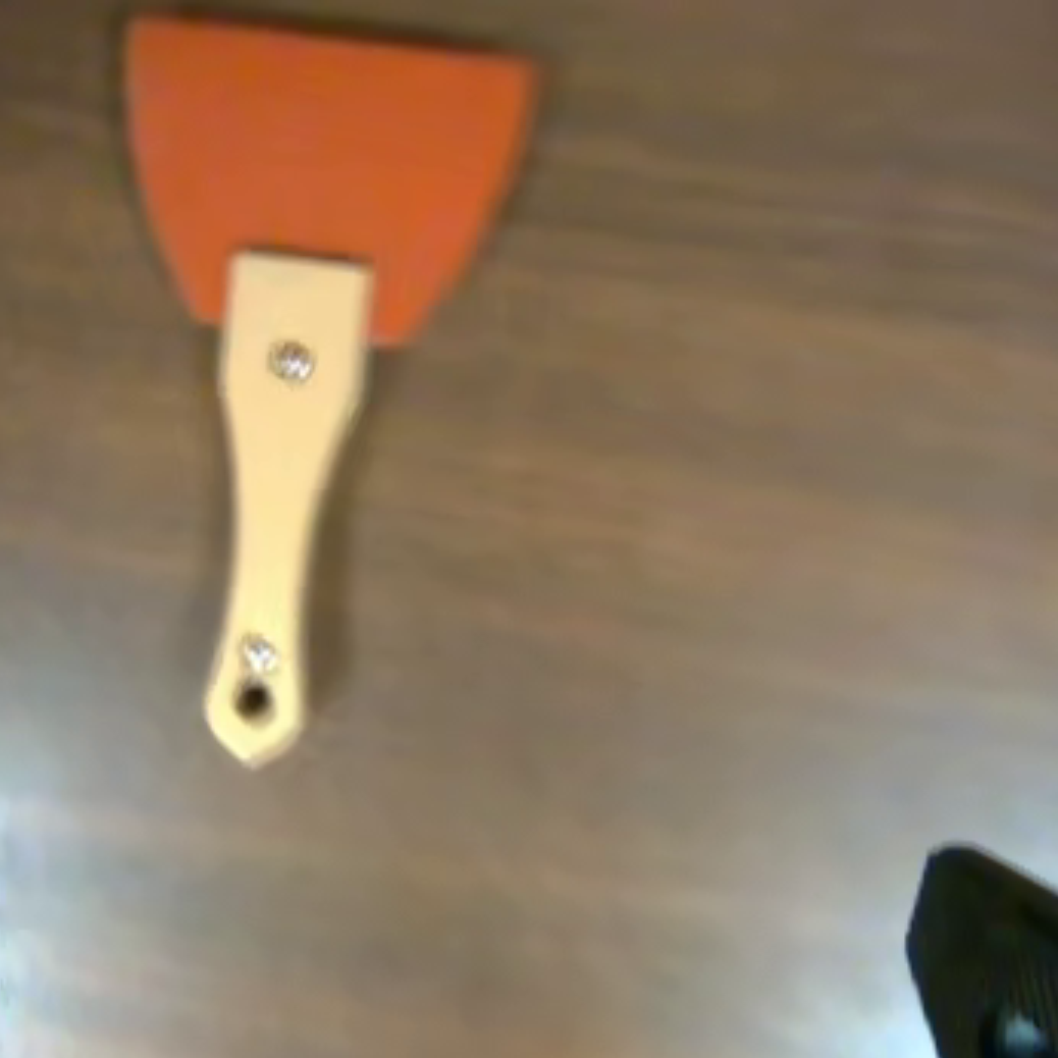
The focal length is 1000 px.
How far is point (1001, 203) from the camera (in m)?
0.250
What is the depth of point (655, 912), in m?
0.279
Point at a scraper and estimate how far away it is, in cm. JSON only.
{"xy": [288, 429], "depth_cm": 24.8}
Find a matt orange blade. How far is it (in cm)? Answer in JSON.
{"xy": [331, 139], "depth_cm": 24.0}
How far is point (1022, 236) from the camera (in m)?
0.251
